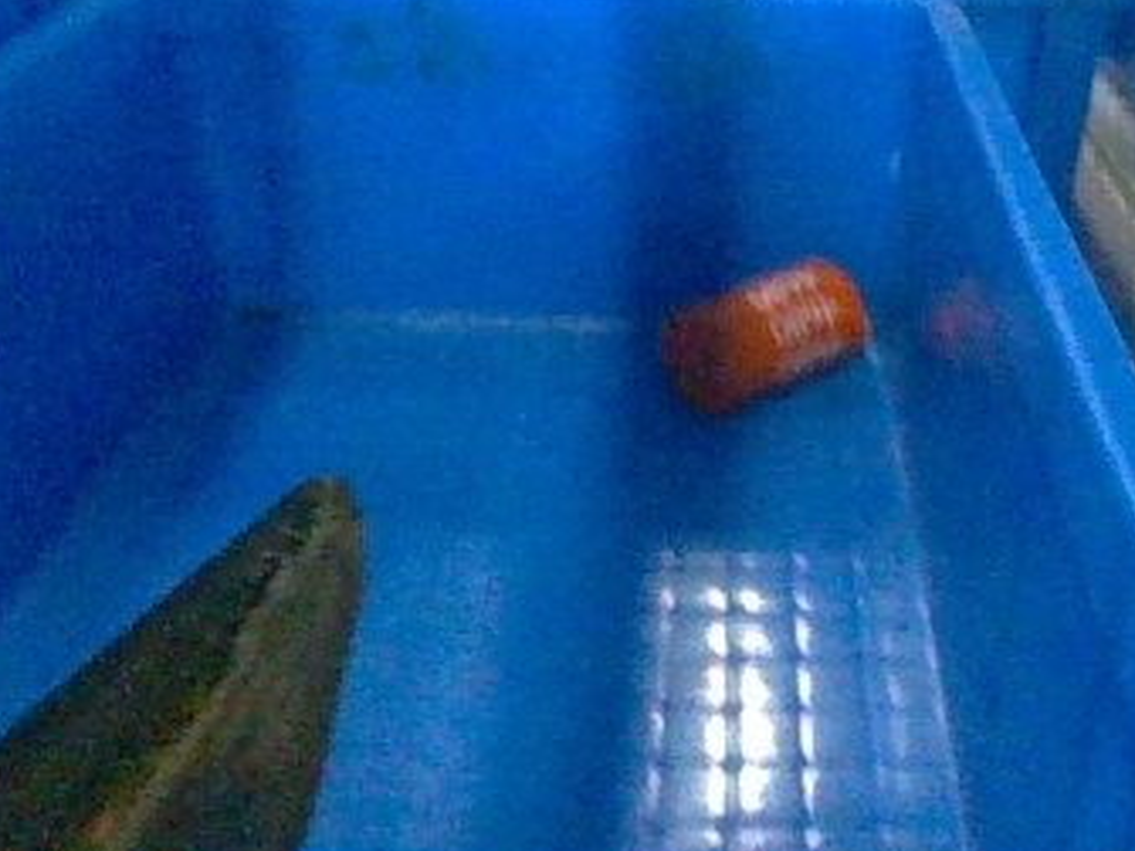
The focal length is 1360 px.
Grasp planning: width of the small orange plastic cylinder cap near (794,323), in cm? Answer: approx. 4.3 cm
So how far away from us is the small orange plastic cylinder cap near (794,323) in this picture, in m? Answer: approx. 0.546 m
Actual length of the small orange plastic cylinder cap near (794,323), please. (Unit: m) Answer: approx. 0.085 m
